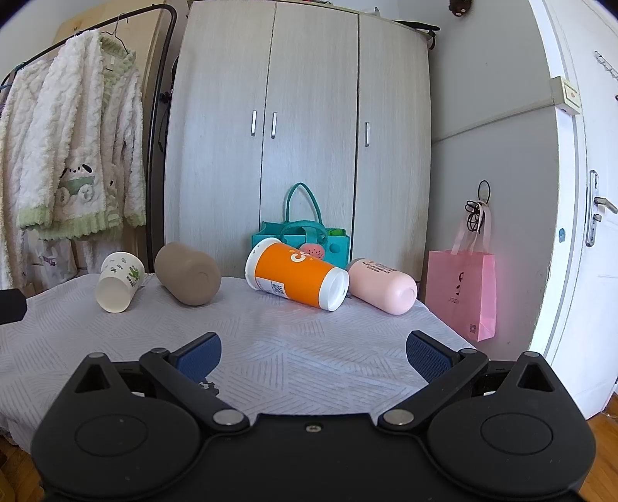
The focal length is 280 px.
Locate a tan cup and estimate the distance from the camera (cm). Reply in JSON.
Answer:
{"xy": [188, 272], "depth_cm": 34.1}

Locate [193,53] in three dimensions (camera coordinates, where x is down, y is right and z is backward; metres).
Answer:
(-0.789, -0.432, -0.763)

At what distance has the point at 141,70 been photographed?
2.645 ft

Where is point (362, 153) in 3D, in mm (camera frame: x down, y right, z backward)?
(-435, 193, -1007)

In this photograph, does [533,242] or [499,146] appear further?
[499,146]

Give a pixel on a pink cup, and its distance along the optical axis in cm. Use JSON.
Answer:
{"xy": [382, 285], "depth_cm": 37.6}

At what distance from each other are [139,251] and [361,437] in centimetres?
122.3

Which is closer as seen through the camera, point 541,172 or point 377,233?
point 541,172

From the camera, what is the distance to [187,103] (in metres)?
0.820

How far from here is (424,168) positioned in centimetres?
107.8

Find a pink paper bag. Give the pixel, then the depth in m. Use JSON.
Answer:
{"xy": [464, 290], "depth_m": 0.802}

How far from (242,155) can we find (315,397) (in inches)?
35.37

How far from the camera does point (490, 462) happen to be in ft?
0.116

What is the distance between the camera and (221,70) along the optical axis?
81.3cm

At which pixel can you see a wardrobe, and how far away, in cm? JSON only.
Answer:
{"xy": [297, 147], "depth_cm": 95.1}

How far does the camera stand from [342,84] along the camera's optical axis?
92.3 centimetres

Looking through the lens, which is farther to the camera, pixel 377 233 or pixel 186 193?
pixel 377 233

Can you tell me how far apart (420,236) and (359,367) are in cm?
101.4

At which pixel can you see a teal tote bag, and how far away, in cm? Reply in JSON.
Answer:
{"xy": [305, 236], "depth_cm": 83.7}

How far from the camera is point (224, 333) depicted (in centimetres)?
29.5

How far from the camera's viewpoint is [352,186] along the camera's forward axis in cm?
102.8

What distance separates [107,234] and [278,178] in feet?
1.955
